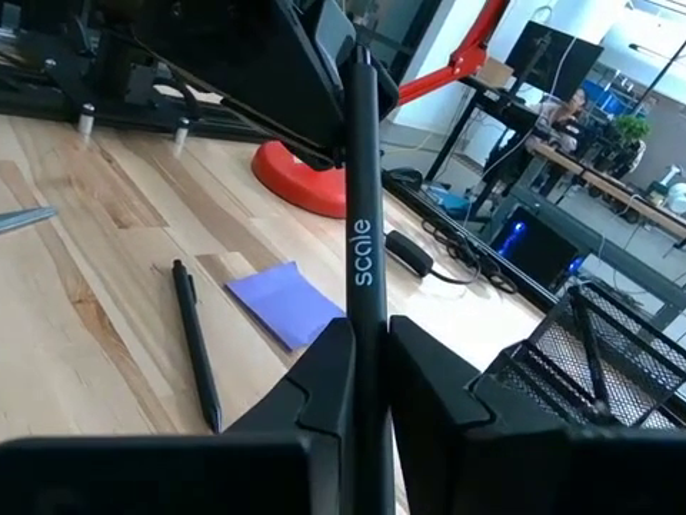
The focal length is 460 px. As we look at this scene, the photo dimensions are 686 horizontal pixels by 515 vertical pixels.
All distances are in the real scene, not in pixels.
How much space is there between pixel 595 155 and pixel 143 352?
12.512 ft

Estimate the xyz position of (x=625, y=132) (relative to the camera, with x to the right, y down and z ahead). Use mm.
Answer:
(2043, -906, 3407)

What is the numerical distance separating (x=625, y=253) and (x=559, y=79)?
1213 mm

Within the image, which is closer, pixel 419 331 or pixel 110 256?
pixel 419 331

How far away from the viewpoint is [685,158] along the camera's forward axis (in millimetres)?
3511

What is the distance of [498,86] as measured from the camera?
3.262 m

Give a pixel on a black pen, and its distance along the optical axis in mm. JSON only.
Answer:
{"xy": [360, 215], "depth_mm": 118}

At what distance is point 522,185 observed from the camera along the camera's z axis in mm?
3530

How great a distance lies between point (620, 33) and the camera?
3.842 meters

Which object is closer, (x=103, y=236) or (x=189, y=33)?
(x=189, y=33)

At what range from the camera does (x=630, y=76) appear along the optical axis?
3.748m

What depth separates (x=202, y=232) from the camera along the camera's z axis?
395 mm

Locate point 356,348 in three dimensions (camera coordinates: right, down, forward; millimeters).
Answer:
(3, 20, 101)

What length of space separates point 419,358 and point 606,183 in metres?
3.561

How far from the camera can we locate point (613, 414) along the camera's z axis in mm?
379

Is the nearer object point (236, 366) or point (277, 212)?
point (236, 366)

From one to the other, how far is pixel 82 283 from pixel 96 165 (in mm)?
167

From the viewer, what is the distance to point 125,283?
302 millimetres
